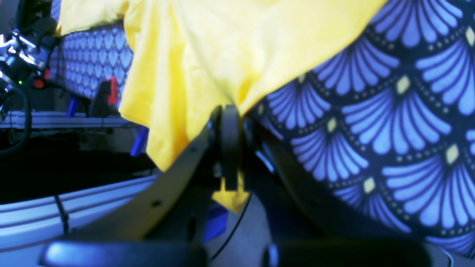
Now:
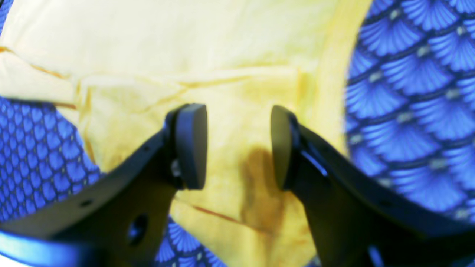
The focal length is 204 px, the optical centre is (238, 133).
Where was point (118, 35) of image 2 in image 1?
out of view
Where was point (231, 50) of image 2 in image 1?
out of view
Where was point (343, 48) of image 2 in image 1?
out of view
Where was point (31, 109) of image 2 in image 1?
out of view
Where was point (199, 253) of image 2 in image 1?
out of view
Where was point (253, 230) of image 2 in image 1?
out of view
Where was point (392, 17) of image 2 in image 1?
out of view
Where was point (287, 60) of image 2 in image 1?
out of view
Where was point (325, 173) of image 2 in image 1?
on the gripper
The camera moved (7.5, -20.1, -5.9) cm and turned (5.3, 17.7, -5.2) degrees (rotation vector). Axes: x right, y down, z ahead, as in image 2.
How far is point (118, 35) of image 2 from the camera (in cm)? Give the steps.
Same point in image 1: out of view, so can't triangulate
Estimated depth ≈ 21.5 cm
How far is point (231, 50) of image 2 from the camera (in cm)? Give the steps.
Same point in image 1: out of view, so can't triangulate
Estimated depth ≈ 16.4 cm
